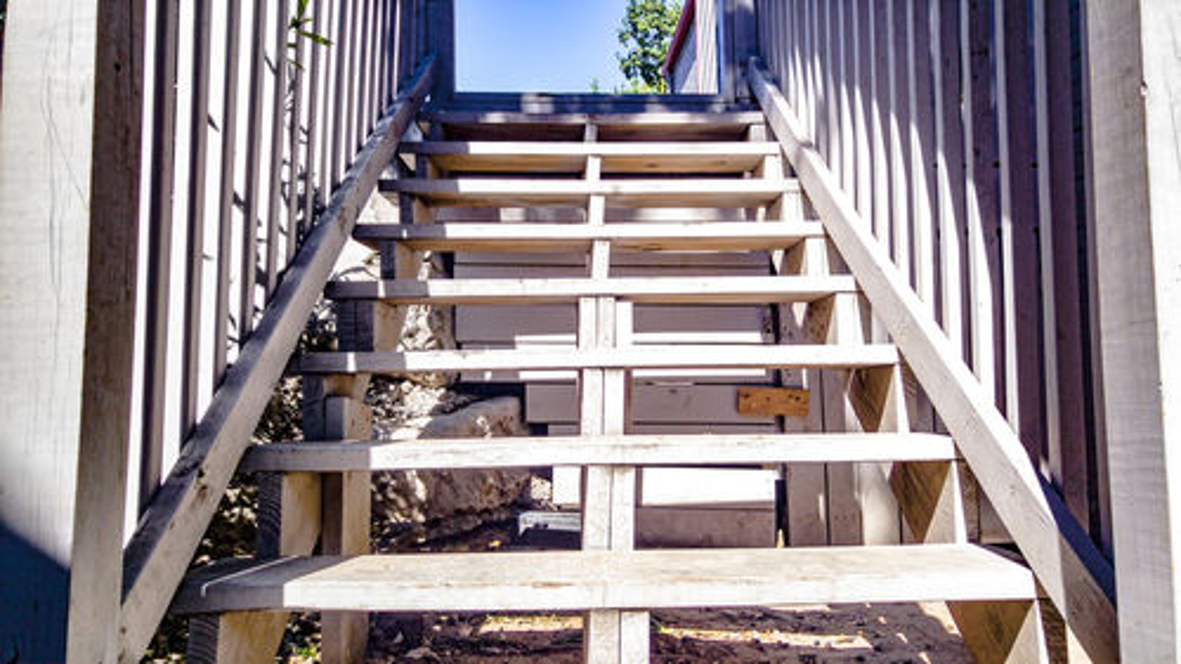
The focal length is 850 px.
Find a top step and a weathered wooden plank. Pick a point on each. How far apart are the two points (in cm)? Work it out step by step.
Top step: pixel (603, 121), depth ≈ 276.8 cm
Weathered wooden plank: pixel (622, 582), depth ≈ 122.4 cm
Gap across the image ≈ 104.5 cm
Depth gap = 276.8 − 122.4 = 154.4 cm
Distance = √(gap across the image² + depth gap²) = √(104.5² + 154.4²) = 186.4 cm
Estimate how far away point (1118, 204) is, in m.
1.012
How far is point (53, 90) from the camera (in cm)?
97.5
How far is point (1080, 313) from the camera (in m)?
1.280
